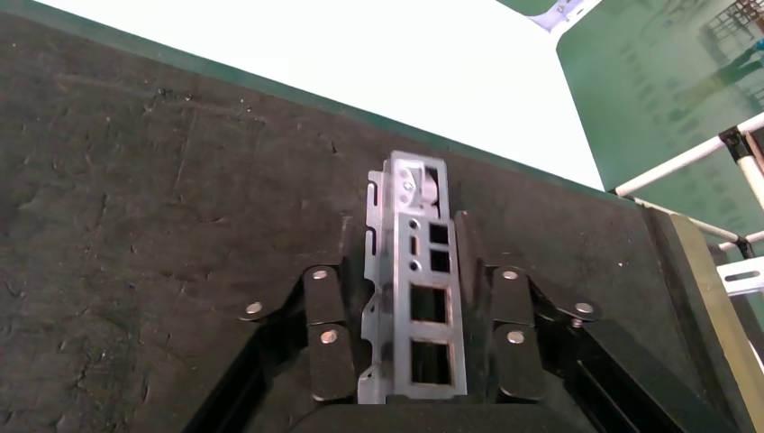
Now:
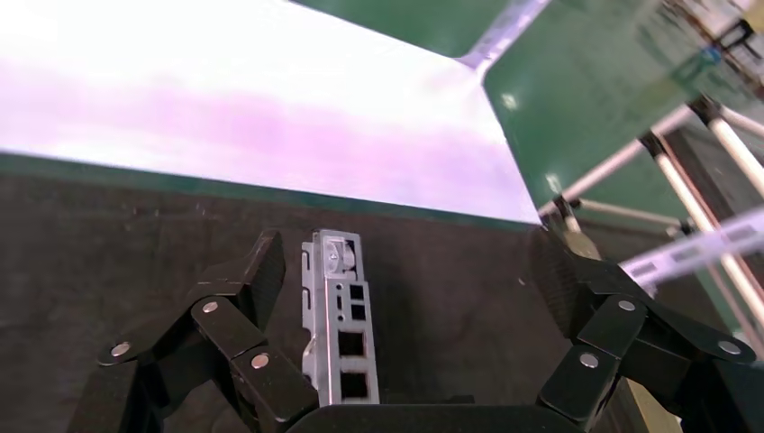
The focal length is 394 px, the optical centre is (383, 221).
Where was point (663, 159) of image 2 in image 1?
[746, 161]
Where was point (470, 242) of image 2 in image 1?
[564, 206]
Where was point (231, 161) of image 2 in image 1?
hidden
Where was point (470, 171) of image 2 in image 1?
[536, 141]
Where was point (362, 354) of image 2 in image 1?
[444, 319]
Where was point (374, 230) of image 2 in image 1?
[456, 172]
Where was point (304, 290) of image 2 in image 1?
[369, 230]
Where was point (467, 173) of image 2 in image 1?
[532, 143]
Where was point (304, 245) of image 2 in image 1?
[372, 175]
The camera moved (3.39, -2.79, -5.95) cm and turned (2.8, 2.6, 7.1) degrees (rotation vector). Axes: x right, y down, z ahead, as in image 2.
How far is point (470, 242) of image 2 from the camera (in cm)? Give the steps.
Same point in image 1: (564, 206)
Lens distortion: small
Without the rotation = (564, 206) rotated by (-2.8, -2.6, -7.1) degrees = (541, 205)
Parallax in x = 541 - 470 = 71 px
Pixels from centre = 541 - 383 = 158 px
Depth = (focal length * move right - pixels from centre * move ahead) / parallax = (394 * 3.39 - 158 * (-5.95)) / 71 = (1335.66 - (-940.1)) / 71 = 2275.76 / 71 = 32.1 cm
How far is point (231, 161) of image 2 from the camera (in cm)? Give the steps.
Same point in image 1: hidden, so can't triangulate
Depth: about 40.0 cm
